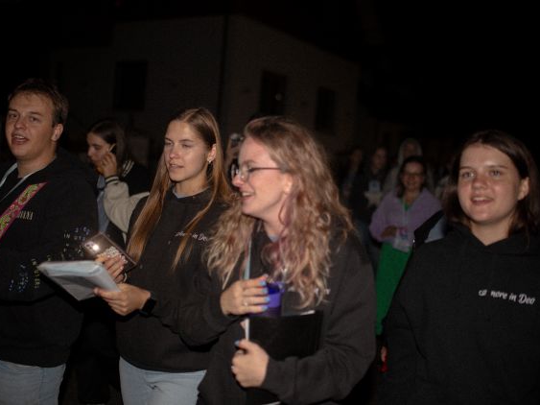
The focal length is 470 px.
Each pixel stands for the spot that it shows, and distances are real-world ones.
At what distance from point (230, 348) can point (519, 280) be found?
140 centimetres

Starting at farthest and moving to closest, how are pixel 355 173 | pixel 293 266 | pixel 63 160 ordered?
pixel 355 173 > pixel 63 160 > pixel 293 266

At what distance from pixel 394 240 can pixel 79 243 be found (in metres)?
4.41

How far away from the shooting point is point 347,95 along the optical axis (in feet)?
68.3

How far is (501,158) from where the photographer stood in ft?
8.05

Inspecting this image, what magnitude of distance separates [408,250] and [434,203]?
2.42 ft

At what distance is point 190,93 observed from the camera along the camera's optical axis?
52.6 ft

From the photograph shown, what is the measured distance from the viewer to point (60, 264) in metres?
2.07

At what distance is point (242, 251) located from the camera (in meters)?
2.24

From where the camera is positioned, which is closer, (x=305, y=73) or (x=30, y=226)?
(x=30, y=226)

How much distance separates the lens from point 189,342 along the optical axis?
7.37ft

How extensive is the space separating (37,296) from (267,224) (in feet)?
4.45

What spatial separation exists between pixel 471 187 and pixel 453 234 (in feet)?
0.97

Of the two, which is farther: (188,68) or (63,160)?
(188,68)

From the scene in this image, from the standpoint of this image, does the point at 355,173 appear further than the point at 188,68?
No

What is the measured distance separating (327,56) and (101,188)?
54.6 ft

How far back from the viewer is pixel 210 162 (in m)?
3.11

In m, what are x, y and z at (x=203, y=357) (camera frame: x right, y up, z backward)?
(-0.38, -0.88, -2.69)

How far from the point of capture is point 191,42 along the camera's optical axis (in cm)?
1599

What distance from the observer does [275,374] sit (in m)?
1.84

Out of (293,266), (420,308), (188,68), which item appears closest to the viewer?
(293,266)

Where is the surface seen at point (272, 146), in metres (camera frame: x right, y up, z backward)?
(0.01, 0.25, -2.08)

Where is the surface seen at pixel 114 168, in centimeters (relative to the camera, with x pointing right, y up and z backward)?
(-146, 32, -441)
